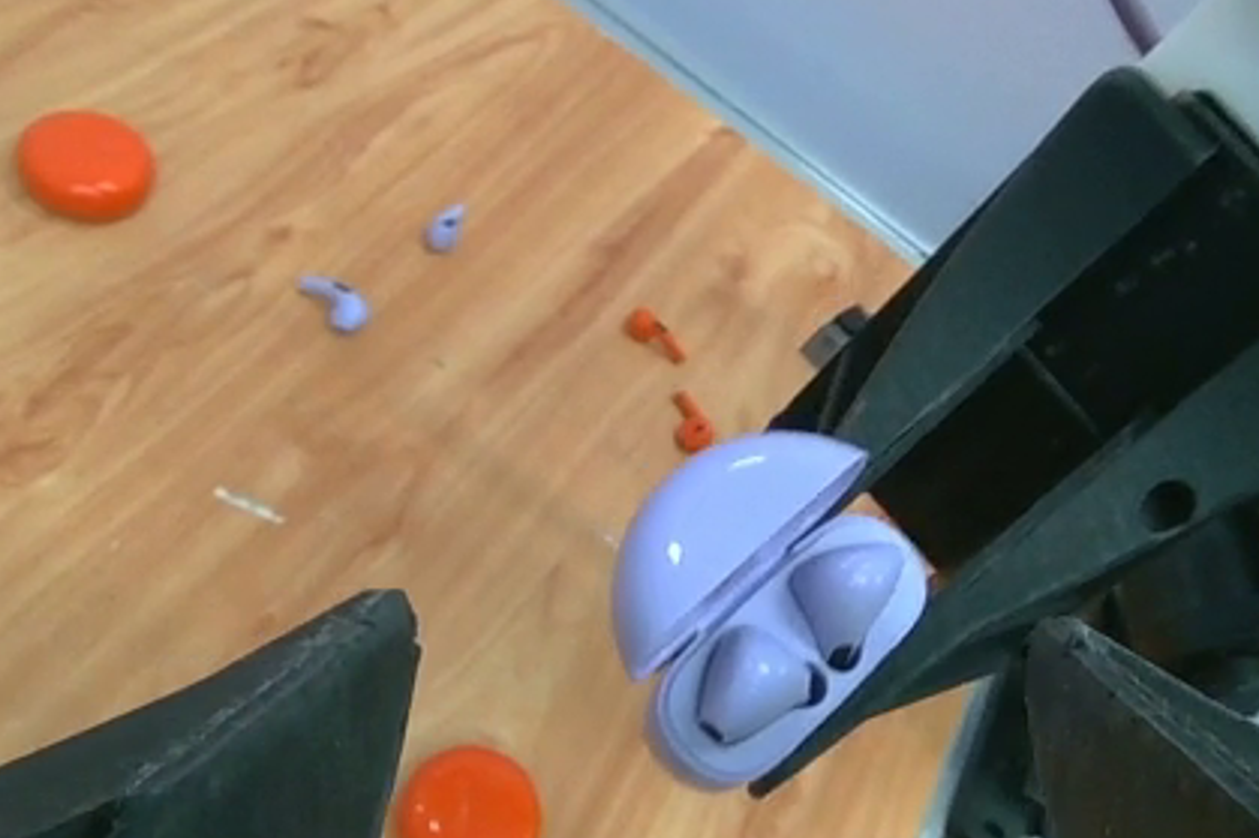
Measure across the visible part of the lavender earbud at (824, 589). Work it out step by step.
Actual span ≈ 1.4 cm
Edge pixels: (791, 573), (879, 617)
Span in pixels = √((879 - 791)² + (617 - 573)²) = 98 px
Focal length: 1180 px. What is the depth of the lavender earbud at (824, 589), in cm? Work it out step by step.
Depth = focal length × actual span / span in pixels = 1180 × 1.4 / 98 = 16.9 cm
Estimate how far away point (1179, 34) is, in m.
0.202
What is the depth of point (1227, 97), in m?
0.199
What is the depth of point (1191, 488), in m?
0.191
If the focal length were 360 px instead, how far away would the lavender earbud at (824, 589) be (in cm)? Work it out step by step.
Depth = focal length × actual span / span in pixels = 360 × 1.4 / 98 = 5.1 cm
